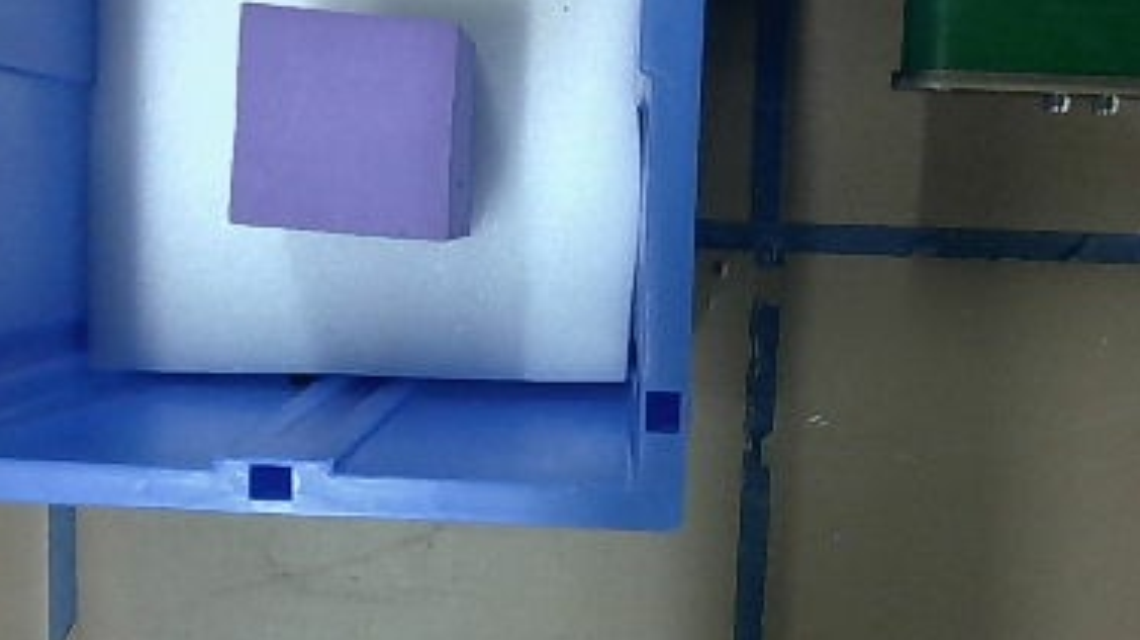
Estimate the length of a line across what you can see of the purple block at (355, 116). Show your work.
True span: about 5.9 cm
Opposite edges: (349, 235), (362, 14)
Apparent span = sqrt((362 - 349)^2 + (235 - 14)^2) = 221 px
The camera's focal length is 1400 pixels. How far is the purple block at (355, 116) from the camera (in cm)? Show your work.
Distance = focal length * true span / apparent span = 1400 * 5.9 / 221 = 37.4 cm
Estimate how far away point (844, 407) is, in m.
0.470
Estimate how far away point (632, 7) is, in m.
0.431
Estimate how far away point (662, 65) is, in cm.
33.0
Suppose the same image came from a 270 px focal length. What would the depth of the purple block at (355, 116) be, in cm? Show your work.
Distance = focal length * true span / apparent span = 270 * 5.9 / 221 = 7.2 cm
